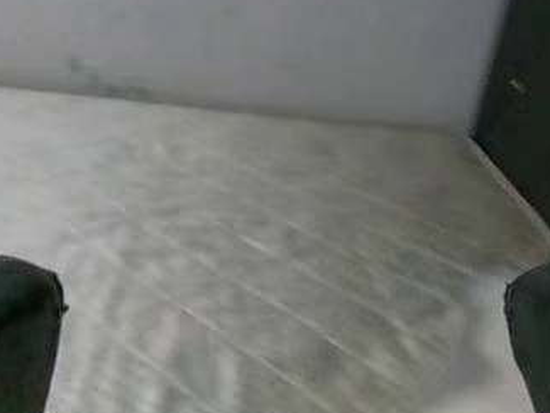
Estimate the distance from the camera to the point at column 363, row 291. 86.4 cm
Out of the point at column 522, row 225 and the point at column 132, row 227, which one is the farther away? the point at column 522, row 225
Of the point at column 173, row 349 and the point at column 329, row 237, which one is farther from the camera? the point at column 329, row 237
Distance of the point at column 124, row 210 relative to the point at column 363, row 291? 35.6 cm
